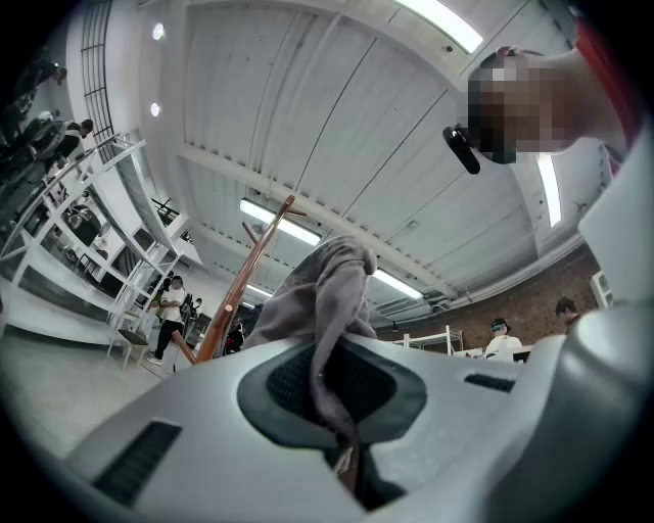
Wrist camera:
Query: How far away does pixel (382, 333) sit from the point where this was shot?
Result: ~4.58 metres
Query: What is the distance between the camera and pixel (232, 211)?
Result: ~2.47 metres
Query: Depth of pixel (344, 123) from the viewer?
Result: ~1.19 metres
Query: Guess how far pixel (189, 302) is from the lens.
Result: ~2.38 metres
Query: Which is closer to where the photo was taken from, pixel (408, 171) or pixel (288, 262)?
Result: pixel (408, 171)
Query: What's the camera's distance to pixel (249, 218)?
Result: ~2.51 metres
